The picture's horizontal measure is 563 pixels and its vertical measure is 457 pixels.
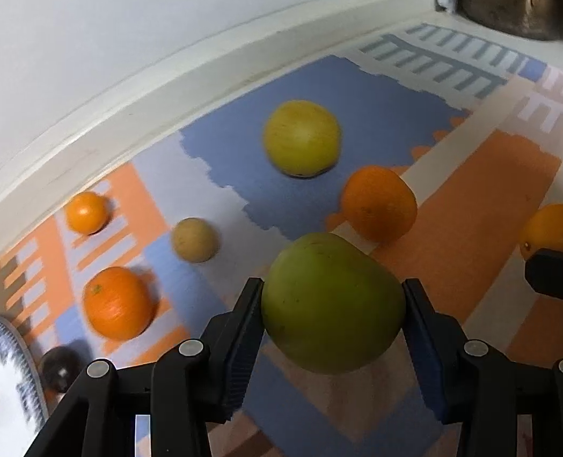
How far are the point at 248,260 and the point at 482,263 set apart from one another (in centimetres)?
12.7

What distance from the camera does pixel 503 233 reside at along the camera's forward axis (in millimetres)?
156

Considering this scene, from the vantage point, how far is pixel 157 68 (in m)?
0.270

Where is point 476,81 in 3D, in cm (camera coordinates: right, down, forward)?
(18.7, -14.4, 25.7)

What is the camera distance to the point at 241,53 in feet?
0.982

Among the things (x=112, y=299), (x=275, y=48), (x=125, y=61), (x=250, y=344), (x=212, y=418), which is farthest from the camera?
(x=275, y=48)

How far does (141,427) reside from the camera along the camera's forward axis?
0.132 meters

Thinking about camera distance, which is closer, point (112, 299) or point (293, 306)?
point (293, 306)

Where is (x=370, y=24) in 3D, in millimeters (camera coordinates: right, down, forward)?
(111, -270, 365)

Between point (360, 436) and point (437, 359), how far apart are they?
2.60 inches

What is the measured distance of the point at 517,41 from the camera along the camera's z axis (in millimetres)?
323

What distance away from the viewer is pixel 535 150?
187 millimetres

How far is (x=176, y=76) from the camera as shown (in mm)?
276

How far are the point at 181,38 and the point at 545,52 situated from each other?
45.6 centimetres

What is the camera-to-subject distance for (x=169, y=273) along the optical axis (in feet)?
0.615

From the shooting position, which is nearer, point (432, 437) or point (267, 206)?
point (432, 437)

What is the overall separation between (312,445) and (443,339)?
7.7 centimetres

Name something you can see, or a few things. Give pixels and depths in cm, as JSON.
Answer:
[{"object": "patterned mat", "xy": [471, 203], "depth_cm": 17.3}, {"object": "tan fruit", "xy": [196, 240], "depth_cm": 17.7}, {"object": "small orange", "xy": [554, 229], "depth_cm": 9.7}, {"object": "large green fruit", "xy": [331, 321], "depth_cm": 9.6}, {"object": "yellow fruit", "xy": [302, 138], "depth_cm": 18.5}]
